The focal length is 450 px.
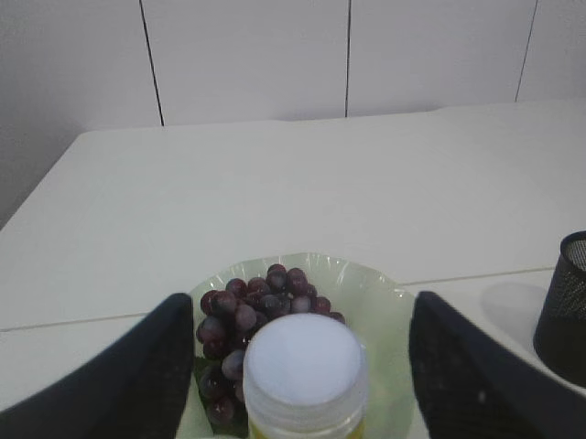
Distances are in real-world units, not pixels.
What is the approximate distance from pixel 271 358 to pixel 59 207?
61.4cm

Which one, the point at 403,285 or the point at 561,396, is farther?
the point at 403,285

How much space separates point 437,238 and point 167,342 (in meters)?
0.498

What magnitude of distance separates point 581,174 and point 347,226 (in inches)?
15.21

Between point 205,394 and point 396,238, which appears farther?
point 396,238

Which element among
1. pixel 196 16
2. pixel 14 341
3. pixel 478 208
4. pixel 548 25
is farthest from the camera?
pixel 548 25

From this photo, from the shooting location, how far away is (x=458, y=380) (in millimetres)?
89

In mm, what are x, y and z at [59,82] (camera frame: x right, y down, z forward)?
(-449, -234, 872)

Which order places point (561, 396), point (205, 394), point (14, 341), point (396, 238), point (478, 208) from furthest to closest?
point (478, 208) > point (396, 238) > point (14, 341) > point (205, 394) > point (561, 396)

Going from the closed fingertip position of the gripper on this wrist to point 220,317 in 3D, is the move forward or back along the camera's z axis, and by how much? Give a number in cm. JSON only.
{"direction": "forward", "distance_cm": 19.3}

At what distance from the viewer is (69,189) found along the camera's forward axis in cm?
70.8

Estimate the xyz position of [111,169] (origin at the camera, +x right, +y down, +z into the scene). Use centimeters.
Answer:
(-30.8, -5.9, 76.9)

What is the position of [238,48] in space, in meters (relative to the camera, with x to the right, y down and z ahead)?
(-0.106, -0.304, 0.882)

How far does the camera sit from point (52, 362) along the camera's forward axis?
0.403 meters

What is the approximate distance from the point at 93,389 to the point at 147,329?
0.070ft

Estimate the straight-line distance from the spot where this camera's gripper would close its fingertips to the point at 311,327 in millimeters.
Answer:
35

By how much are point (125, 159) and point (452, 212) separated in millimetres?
557

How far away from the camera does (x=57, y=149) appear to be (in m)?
0.936

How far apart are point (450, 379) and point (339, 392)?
0.049m

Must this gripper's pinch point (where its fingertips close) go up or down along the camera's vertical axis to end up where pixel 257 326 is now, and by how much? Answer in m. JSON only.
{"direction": "down", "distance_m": 0.055}

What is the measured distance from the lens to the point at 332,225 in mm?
585

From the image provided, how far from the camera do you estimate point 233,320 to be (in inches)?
12.37

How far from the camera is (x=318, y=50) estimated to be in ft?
2.957

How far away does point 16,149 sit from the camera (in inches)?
36.35

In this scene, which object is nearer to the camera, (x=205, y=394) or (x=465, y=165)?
(x=205, y=394)

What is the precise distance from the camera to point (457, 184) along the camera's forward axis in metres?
0.675

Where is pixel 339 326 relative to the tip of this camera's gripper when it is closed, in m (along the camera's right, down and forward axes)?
(0.014, 0.010, 0.034)
